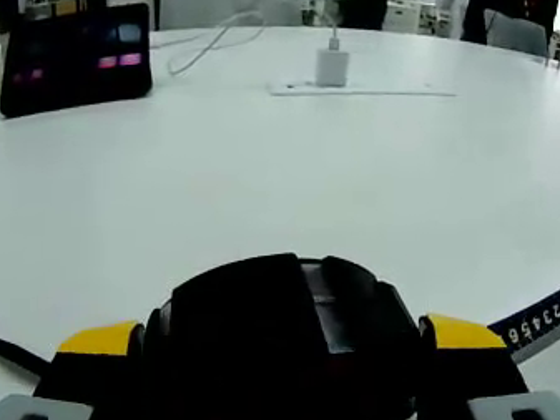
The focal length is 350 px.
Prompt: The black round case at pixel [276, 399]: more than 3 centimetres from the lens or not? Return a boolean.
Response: True

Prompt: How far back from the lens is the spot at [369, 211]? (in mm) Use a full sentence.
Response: The camera is separated from the spot at [369, 211] by 252 millimetres.

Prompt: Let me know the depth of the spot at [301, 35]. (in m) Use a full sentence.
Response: Along the camera's viewing axis, the spot at [301, 35] is 0.827 metres out.

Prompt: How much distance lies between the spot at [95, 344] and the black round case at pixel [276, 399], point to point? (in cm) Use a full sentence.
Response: The direct distance between the spot at [95, 344] and the black round case at pixel [276, 399] works out to 5.3 centimetres.

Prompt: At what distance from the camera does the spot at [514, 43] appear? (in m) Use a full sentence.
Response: The spot at [514, 43] lies at roughly 1.120 metres from the camera.

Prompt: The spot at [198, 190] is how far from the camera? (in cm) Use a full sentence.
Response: The spot at [198, 190] has a depth from the camera of 26.6 centimetres.

